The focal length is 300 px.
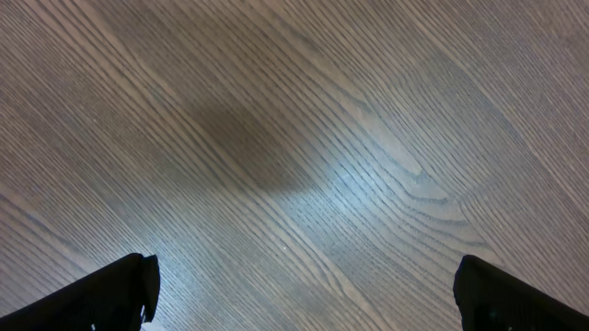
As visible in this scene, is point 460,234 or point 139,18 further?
point 460,234

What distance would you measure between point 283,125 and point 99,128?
0.532ft

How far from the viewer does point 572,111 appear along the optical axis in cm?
28.4

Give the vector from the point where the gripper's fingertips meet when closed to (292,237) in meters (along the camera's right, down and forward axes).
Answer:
(-0.002, 0.033, 0.186)

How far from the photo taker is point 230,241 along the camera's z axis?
0.279m

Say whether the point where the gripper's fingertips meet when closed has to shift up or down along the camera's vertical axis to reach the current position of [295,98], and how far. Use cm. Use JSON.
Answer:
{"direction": "up", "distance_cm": 9.4}

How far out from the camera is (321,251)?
28.5cm

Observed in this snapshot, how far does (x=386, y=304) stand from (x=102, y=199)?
28.6 centimetres

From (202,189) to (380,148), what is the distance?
0.167 m

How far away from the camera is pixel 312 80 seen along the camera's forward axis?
26.7 centimetres

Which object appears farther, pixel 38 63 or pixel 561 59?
pixel 561 59

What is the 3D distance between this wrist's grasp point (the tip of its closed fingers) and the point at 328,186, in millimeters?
186

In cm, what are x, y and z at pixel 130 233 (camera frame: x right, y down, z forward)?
(-15.2, 6.1, 27.3)

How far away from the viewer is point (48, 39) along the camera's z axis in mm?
251

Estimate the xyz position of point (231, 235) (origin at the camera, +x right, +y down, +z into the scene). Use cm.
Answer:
(-6.0, 6.5, 27.8)

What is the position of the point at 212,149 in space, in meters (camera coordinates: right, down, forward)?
(-0.075, -0.015, 0.268)

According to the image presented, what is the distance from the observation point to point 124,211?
270mm

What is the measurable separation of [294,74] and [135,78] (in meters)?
0.138

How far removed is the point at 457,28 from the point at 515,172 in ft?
0.487

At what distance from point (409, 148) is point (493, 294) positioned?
0.219 metres

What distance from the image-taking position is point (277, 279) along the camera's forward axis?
0.936 ft

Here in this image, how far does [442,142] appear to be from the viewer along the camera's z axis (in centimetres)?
28.0

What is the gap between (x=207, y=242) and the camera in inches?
10.93

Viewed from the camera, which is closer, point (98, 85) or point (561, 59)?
point (98, 85)

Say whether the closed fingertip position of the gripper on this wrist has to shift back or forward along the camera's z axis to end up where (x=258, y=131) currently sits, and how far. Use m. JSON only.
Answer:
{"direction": "forward", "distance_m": 0.174}
